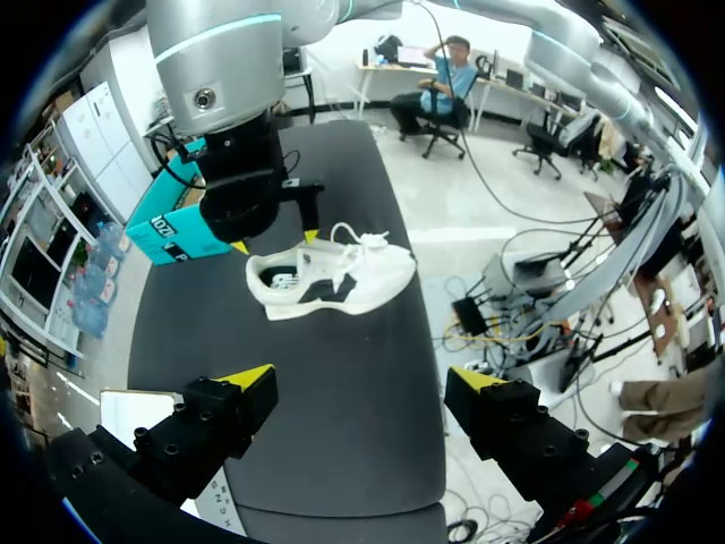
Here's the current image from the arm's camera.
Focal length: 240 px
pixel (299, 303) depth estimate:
15.0 inches
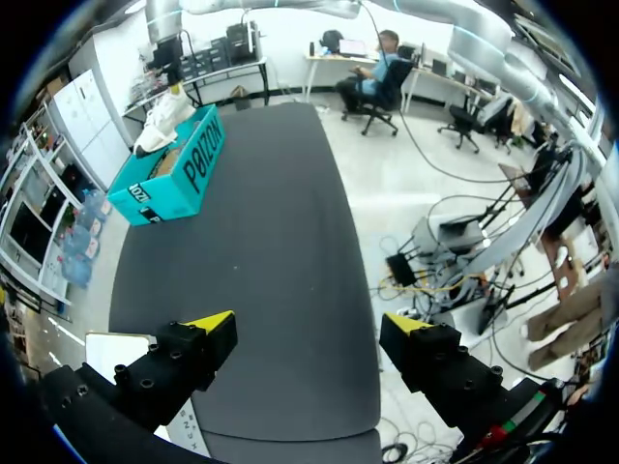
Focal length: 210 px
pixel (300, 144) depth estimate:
25.4 inches
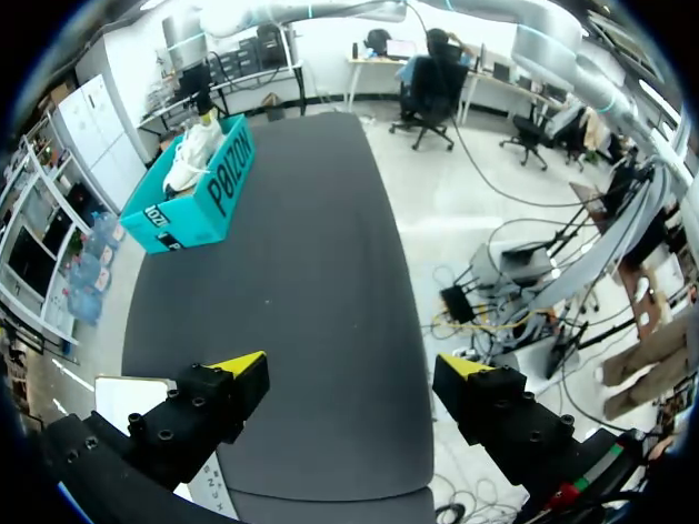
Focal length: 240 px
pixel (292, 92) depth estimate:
97.9 inches
